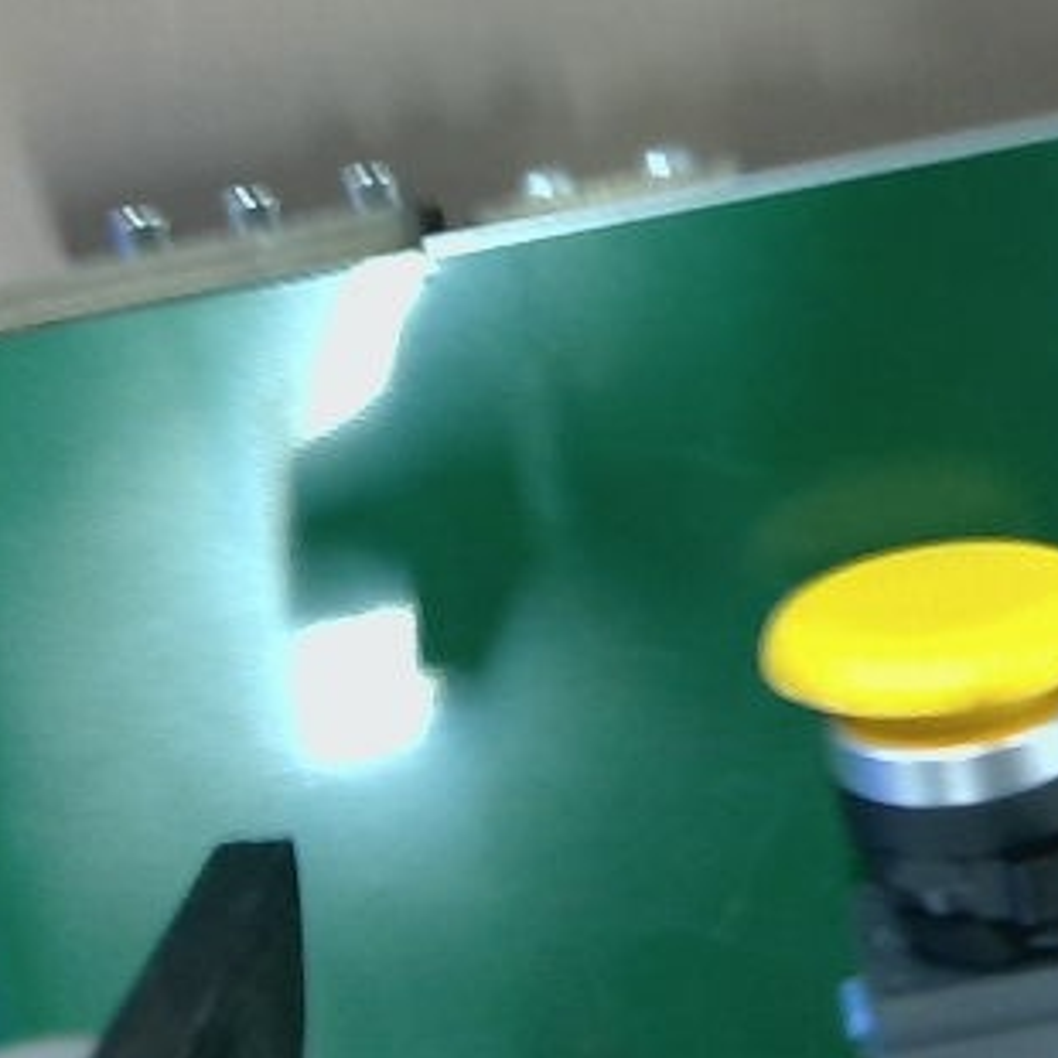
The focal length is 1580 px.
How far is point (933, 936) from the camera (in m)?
0.19
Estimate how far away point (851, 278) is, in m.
0.19
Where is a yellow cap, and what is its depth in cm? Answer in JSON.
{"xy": [943, 639], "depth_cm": 18.1}
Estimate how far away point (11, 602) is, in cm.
19.2
